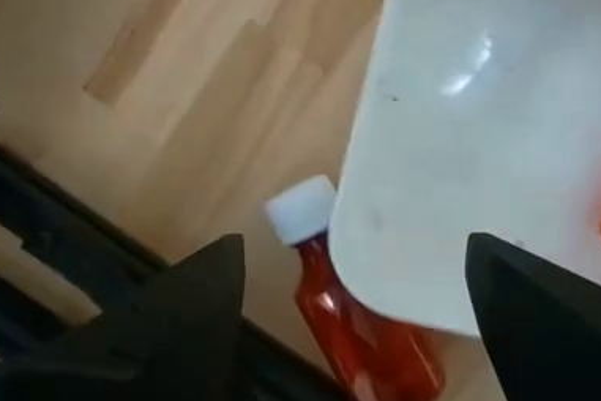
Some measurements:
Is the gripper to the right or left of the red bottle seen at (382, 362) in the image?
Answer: left
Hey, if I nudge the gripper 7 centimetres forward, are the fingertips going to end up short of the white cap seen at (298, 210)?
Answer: yes
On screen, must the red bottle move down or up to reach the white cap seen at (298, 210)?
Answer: up
